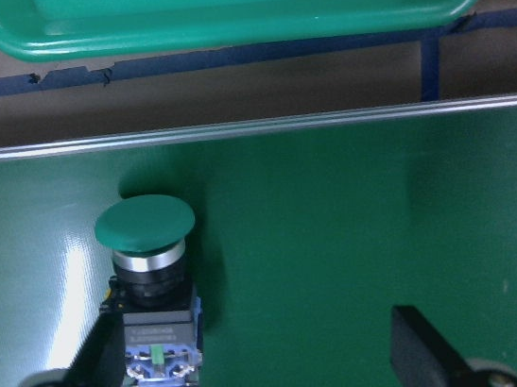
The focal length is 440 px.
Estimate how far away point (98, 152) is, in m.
0.183
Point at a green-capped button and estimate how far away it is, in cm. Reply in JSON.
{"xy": [141, 224], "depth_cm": 17.5}
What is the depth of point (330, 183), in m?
0.188
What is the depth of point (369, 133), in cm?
18.3
